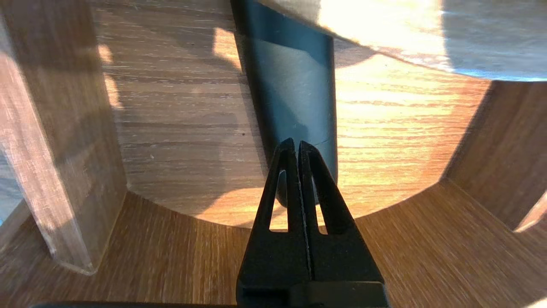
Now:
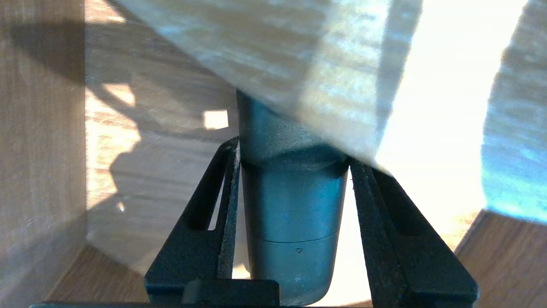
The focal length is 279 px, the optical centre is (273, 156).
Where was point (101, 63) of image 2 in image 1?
[107, 20]
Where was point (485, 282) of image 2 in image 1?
[480, 178]
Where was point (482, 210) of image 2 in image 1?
[476, 115]
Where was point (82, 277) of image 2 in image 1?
[132, 217]
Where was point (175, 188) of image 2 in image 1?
[195, 131]
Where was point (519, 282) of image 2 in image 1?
[508, 172]
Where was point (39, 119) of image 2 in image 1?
[73, 78]
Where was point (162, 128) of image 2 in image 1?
[174, 76]
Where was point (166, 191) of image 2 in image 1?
[188, 135]
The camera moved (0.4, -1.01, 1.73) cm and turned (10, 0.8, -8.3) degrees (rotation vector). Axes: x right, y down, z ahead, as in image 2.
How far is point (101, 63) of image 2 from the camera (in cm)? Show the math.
Same point in image 1: (107, 20)
Lens distortion: small
Corrected for the turn = (107, 20) rotated by (-10, -0.8, 8.3) degrees = (131, 54)
Shift in x = 131 − 101 = 30 px
Pixels from centre = 131 − 273 = -142 px
Depth = (focal length × move right − pixels from centre × move ahead) / shift = (279 × 0.4 − (-142) × 1.73) / 30 = (111.6 − (-245.66)) / 30 = 357.26 / 30 = 11.9 cm
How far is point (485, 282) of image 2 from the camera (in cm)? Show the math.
Same point in image 1: (480, 178)
Lens distortion: small
Corrected for the turn = (480, 178) rotated by (-10, -0.8, 8.3) degrees = (473, 258)
Shift in y = 258 − 282 = -24 px
Pixels from centre = 258 − 156 = 102 px
Depth = (focal length × move down − pixels from centre × move ahead) / shift = (279 × (-1.01) − 102 × 1.73) / (-24) = (-281.79 − 176.46) / (-24) = -458.25 / (-24) = 19.1 cm
